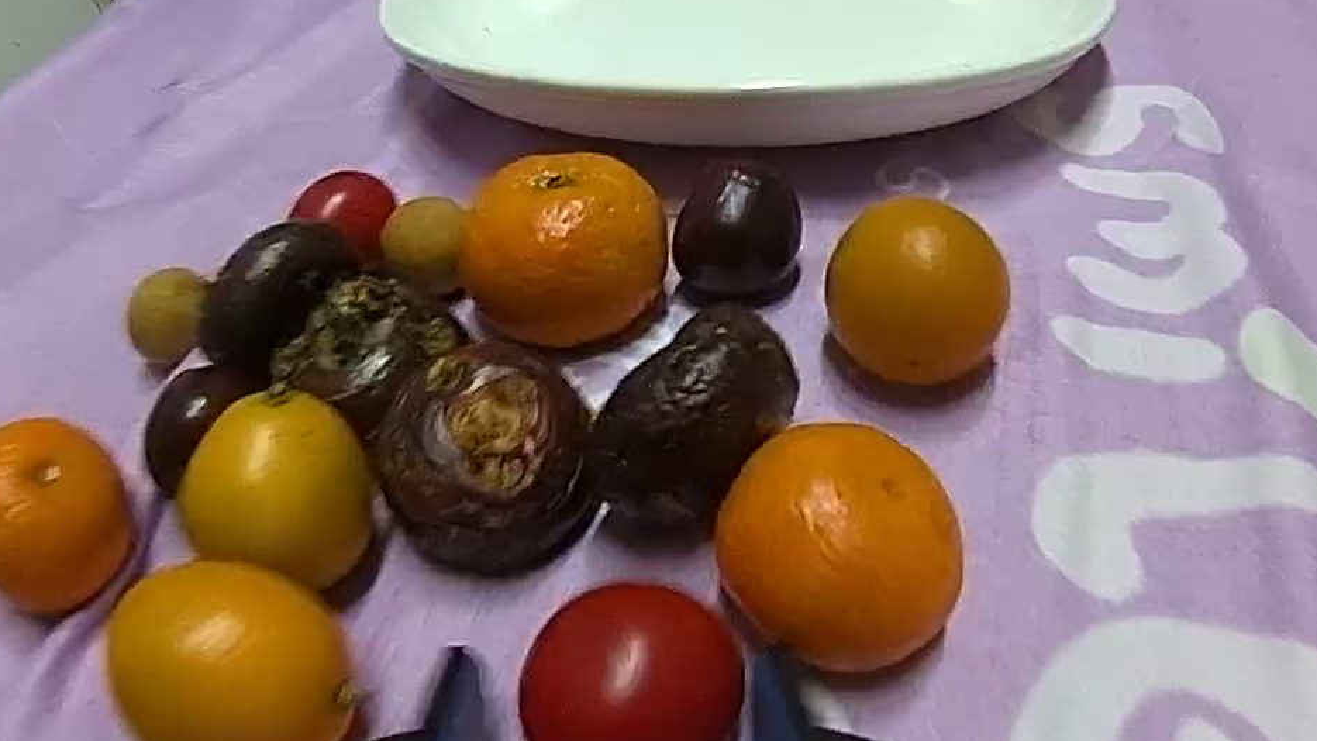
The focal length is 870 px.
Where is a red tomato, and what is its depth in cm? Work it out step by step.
Pixel: (631, 685)
Edge pixels: (520, 695), (743, 695)
Size in the image = 743 - 520 = 223 px
Actual size: about 2.9 cm
Distance = focal length * actual size / size in the image = 870 * 2.9 / 223 = 11.3 cm
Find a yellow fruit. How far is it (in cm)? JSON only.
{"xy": [279, 475], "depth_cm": 13.5}
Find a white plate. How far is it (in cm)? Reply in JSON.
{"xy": [734, 4], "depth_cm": 28.8}
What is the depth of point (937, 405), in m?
0.161
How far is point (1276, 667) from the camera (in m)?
0.110
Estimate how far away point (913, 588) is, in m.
0.113
